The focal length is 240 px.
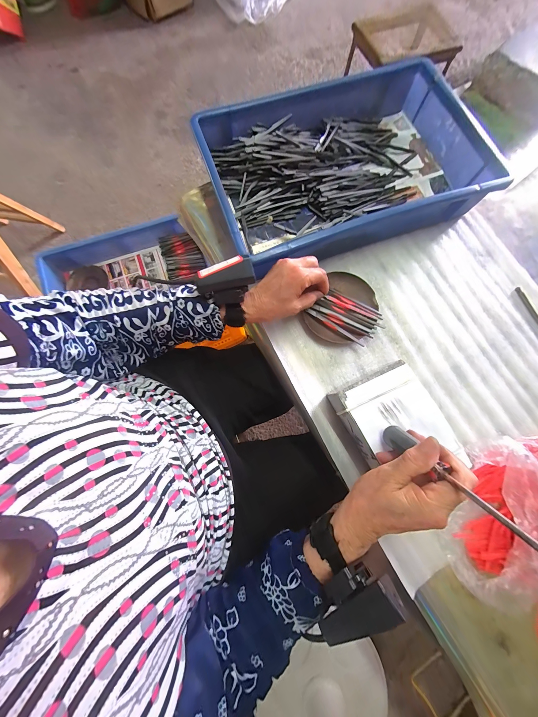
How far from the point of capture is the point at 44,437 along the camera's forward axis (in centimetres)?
16.5

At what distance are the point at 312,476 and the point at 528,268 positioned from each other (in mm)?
513

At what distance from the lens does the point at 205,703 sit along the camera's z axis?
0.645 feet

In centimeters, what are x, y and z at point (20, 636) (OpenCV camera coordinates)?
(-12.7, 14.3, 12.4)

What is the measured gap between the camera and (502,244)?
0.417m

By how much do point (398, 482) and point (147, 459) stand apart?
0.234 meters

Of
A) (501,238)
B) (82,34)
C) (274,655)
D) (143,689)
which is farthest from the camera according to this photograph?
(82,34)

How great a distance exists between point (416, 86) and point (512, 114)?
0.741ft

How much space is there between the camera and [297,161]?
39.7 cm

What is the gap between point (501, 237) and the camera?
424 mm

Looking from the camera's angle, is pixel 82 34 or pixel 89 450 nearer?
pixel 89 450

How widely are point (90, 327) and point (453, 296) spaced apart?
1.703 feet

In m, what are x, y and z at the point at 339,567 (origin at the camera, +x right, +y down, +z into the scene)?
(0.064, 0.189, 0.219)

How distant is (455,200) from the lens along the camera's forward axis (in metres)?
0.361

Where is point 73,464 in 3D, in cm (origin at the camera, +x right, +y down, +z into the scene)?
(-14.1, 7.6, 17.3)

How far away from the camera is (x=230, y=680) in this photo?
216 mm

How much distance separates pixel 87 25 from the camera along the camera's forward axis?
1.300 m

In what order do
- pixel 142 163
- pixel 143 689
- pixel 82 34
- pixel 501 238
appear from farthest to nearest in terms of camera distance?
pixel 82 34 > pixel 142 163 > pixel 501 238 > pixel 143 689

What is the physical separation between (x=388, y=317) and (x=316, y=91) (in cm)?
38.9

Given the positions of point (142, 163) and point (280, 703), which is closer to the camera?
point (280, 703)

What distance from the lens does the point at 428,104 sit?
429 mm

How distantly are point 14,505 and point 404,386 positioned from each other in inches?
14.21
